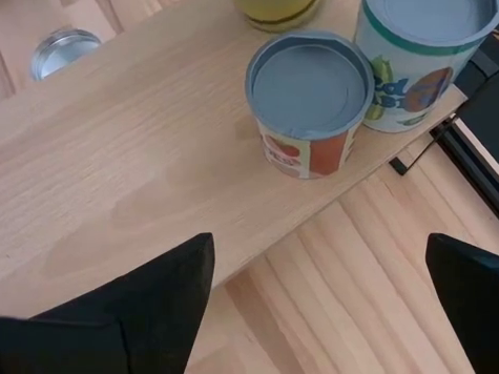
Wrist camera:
Which way would a fan aimed from the orange-label can at x=309, y=102 at the green-label can at x=422, y=48 push the air, right or left as seen by the camera?
=> Right
To make the green-label can at x=422, y=48 bump the orange-label can at x=309, y=102 by a sideways shove, should the shove go leftward or rightward, as the camera sees it?
=> Leftward
